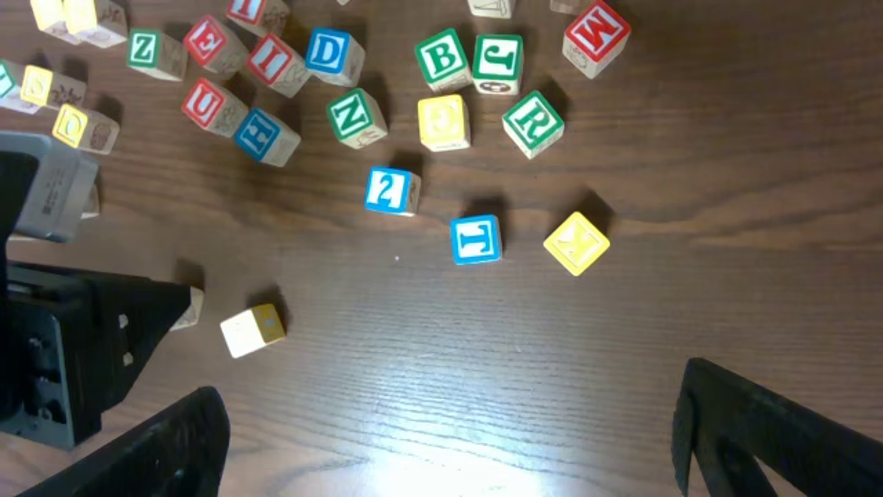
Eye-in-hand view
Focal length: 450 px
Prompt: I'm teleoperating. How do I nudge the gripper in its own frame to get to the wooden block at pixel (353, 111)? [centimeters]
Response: Using the gripper's own axes, the move from the fingertips to the wooden block at pixel (353, 111) is 6.0 centimeters to the left, 2.7 centimeters up and 25.3 centimeters forward.

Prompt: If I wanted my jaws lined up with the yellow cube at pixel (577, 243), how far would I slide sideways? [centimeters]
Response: The sideways correction needed to align the end effector with the yellow cube at pixel (577, 243) is 8.7 centimeters to the right.

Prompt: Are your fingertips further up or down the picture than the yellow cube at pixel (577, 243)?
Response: The fingertips are further down in the picture.

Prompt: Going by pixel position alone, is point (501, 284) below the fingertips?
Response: No.

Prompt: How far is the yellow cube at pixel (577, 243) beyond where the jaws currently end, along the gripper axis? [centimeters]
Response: Only counting the approach direction, the yellow cube at pixel (577, 243) is forward of the fingertip plane by 18.7 centimeters.

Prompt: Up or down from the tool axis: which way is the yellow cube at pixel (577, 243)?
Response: In the gripper's frame, the vertical direction toward the yellow cube at pixel (577, 243) is down.

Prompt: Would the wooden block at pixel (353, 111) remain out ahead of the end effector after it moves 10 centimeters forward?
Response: yes

